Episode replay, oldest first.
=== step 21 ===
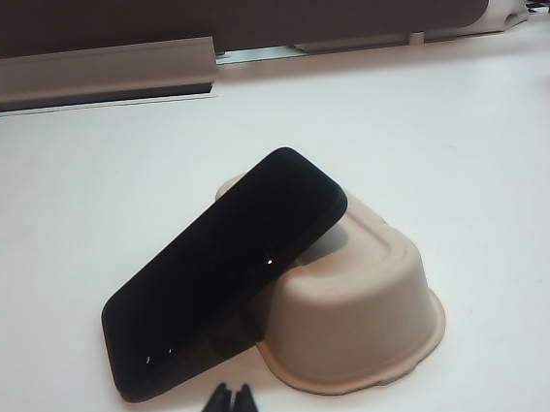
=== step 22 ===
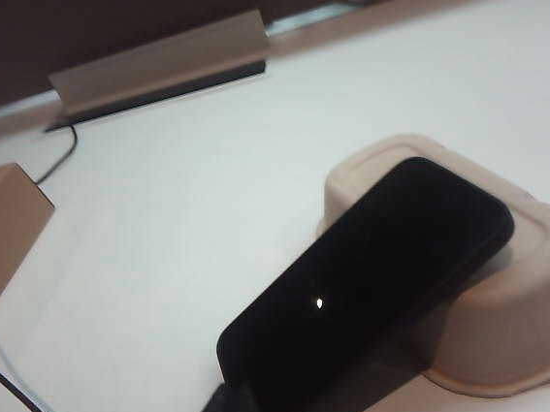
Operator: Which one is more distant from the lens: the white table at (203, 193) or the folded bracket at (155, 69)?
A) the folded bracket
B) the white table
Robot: A) the folded bracket
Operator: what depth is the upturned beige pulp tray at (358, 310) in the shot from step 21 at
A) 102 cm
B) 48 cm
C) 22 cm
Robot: C) 22 cm
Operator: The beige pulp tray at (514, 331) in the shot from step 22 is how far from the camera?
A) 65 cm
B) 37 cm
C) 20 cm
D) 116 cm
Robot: C) 20 cm
